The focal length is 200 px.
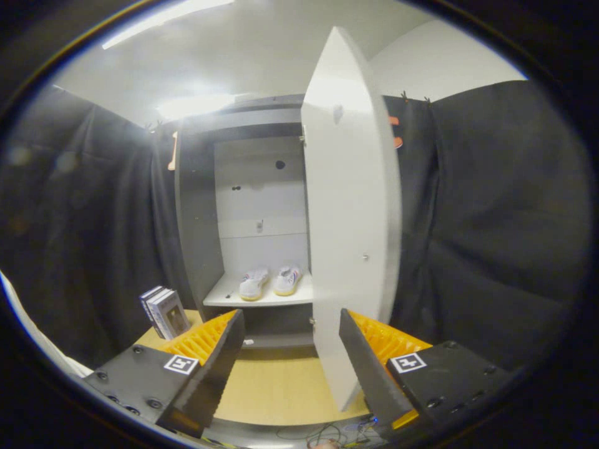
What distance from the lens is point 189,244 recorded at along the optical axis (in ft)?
1.63

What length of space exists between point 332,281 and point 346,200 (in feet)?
0.56

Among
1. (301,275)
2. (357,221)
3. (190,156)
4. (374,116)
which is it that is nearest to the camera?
(374,116)

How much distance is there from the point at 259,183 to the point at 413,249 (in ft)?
2.78

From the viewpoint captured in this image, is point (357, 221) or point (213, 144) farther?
point (213, 144)

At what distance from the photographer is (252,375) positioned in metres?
0.50

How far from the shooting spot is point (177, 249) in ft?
3.20

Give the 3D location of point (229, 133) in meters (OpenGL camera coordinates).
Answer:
(-0.222, 0.335, -0.567)

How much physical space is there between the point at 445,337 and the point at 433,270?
1.564 feet

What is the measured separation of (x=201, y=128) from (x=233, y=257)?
551 millimetres

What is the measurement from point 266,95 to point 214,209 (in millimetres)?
497

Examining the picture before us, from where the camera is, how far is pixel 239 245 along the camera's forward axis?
30.34 inches

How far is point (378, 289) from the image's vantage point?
17.7 cm

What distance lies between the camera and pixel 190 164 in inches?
20.36

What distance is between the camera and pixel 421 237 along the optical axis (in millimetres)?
944

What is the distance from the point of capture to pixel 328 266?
14.35 inches

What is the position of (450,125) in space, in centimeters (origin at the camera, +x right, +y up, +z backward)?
(79.5, 61.8, -73.0)

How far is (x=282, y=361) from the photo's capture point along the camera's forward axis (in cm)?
58.1

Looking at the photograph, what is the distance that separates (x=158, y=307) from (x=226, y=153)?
739 millimetres

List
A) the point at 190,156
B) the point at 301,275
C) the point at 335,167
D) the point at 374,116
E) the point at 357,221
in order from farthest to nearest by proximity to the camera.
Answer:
the point at 301,275
the point at 190,156
the point at 335,167
the point at 357,221
the point at 374,116

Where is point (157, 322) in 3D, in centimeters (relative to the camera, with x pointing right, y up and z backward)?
(-58.0, -44.7, -58.9)

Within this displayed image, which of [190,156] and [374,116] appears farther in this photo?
[190,156]

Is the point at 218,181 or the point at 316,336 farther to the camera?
the point at 218,181
